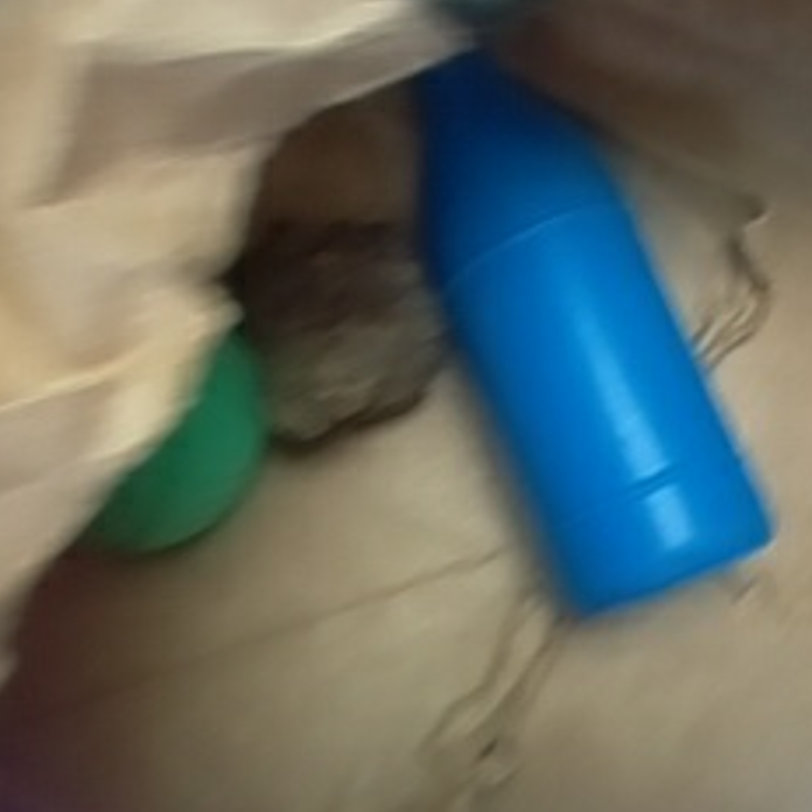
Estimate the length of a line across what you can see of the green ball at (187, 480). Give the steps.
Actual span ≈ 3.3 cm
Edges: (137, 551), (262, 378)
Span in the image = √((262 - 137)² + (551 - 378)²) = 213 px
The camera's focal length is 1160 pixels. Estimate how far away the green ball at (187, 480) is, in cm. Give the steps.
Depth = focal length × actual span / span in the image = 1160 × 3.3 / 213 = 18.0 cm
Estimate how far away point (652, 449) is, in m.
0.163
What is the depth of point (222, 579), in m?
0.196
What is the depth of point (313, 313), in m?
0.177
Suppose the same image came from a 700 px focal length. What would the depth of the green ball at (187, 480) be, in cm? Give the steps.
Depth = focal length × actual span / span in the image = 700 × 3.3 / 213 = 10.8 cm
